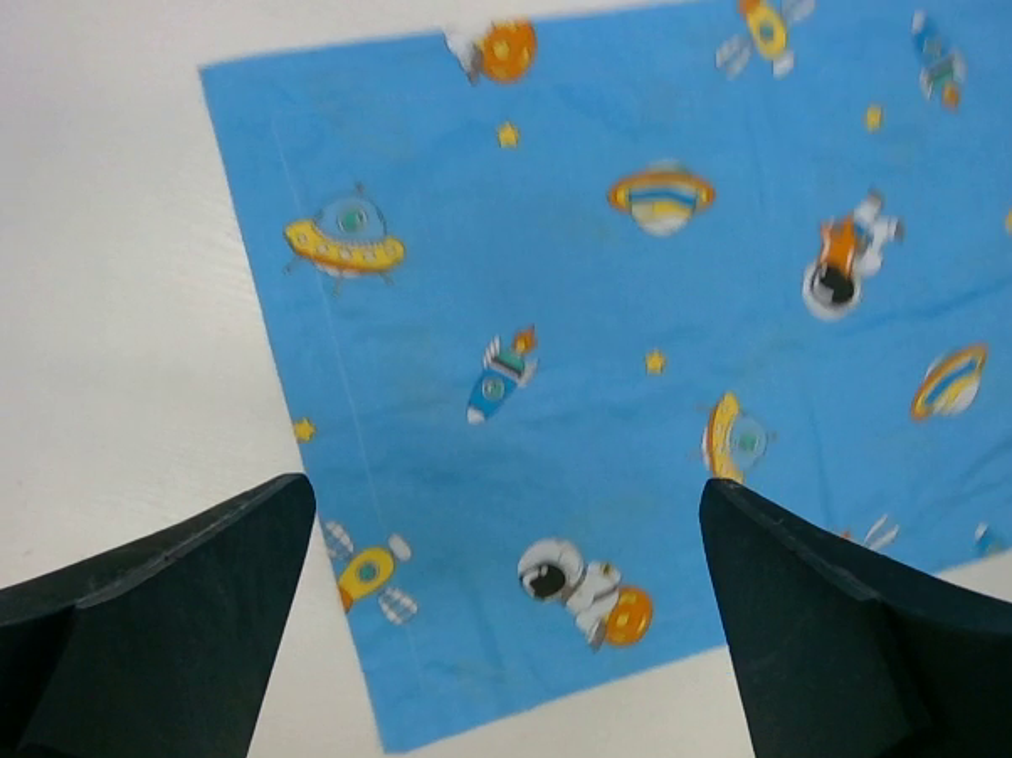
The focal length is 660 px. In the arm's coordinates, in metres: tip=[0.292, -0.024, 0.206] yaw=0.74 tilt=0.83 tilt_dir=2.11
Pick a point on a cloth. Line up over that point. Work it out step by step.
Cloth: at (558, 301)
Spot straight below the gripper: (441, 420)
Error right in the picture ≈ 0.061 m
Error up in the picture ≈ 0.062 m
Picture right, in the arm's axes = (cos(yaw), sin(yaw)) = (cos(0.74), sin(0.74)) = (0.738, 0.674)
Picture up, in the arm's axes = (-sin(yaw), cos(yaw)) = (-0.674, 0.738)
Move = error right × picture right + error up × picture up = 0.061 × (0.738, 0.674) + 0.062 × (-0.674, 0.738) = (0.003, 0.087) m
New position = tip + move = (0.292, -0.024) + (0.003, 0.087) = (0.295, 0.063) m
Distance to move = √(0.003² + 0.087²) = 0.087 m
Lined up to begin with (within 0.02 m)? 0.087 ≥ 0.02, so no
